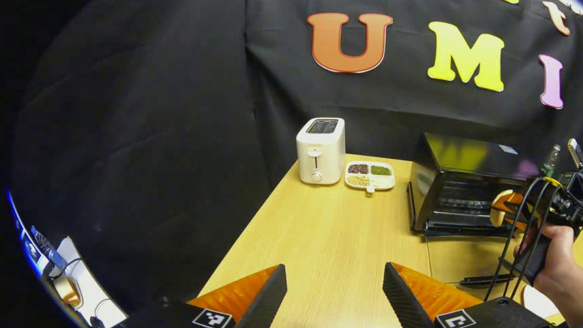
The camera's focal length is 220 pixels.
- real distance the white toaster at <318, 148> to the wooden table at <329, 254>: 0.289 meters
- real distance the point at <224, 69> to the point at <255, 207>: 0.633 meters
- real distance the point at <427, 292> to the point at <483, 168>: 0.375 meters
